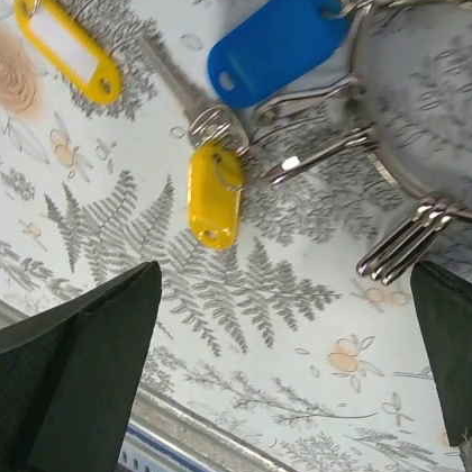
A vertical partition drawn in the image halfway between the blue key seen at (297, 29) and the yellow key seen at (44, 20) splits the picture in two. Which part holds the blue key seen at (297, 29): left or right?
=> right
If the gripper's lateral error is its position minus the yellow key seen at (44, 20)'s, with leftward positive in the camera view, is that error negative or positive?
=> negative
